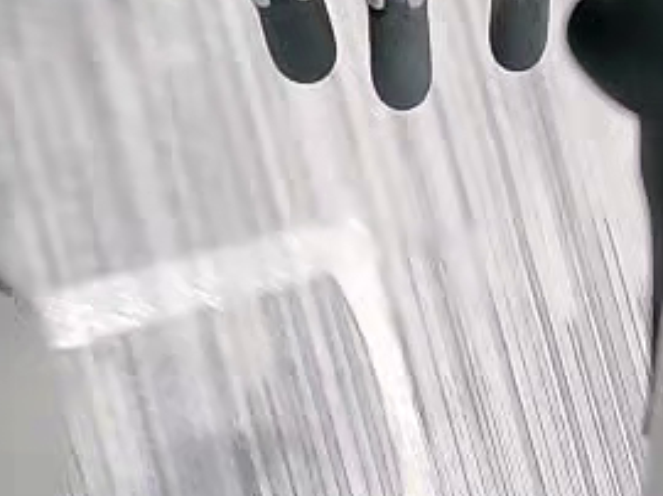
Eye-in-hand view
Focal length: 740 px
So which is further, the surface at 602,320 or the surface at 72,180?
surface at 602,320
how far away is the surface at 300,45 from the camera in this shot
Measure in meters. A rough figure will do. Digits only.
0.18
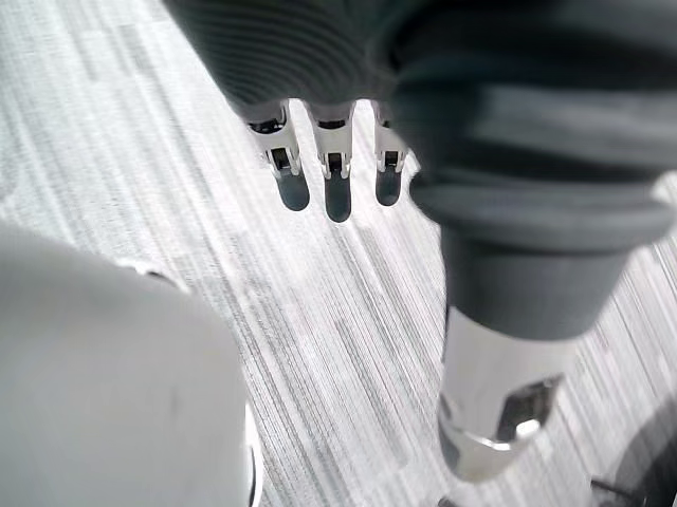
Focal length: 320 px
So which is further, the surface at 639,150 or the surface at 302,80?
surface at 302,80
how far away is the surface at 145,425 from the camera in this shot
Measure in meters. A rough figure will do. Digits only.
0.16
